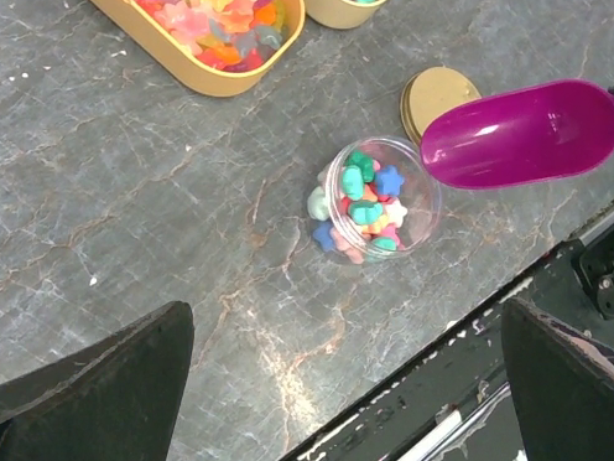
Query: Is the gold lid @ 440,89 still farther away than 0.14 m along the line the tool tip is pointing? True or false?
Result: true
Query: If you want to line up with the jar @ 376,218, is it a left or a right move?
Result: right
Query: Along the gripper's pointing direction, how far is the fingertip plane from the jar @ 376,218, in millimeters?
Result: 173 mm
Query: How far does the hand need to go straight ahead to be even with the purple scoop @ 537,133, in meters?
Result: 0.185 m
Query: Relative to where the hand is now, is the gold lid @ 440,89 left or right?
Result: right
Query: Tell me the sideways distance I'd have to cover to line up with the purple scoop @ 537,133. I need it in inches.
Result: right by 4.7 in
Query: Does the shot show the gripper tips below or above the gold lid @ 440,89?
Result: below
